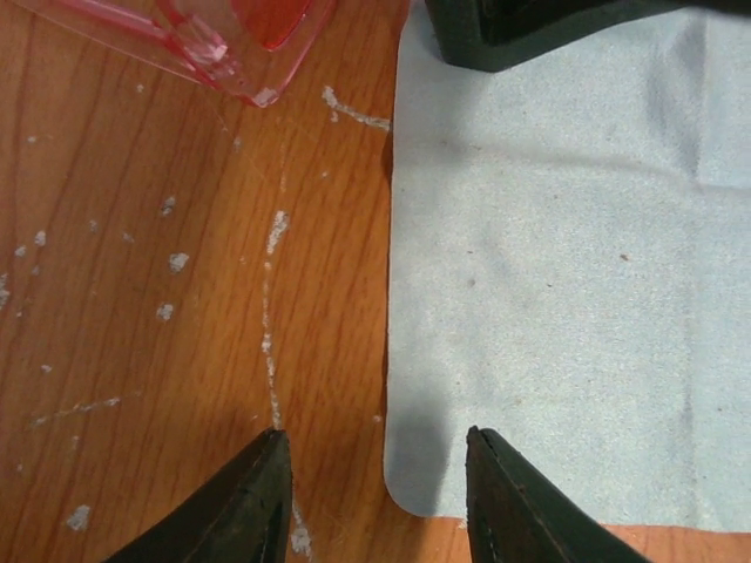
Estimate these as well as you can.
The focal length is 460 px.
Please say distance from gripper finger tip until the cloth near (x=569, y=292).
0.058 m

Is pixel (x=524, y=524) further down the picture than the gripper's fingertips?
yes

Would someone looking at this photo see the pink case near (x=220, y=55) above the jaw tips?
yes

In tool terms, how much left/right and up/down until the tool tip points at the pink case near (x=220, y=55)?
left 0.032 m / up 0.075 m

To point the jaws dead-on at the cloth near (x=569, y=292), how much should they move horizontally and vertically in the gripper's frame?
right 0.046 m / up 0.024 m

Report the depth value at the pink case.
0.090 m

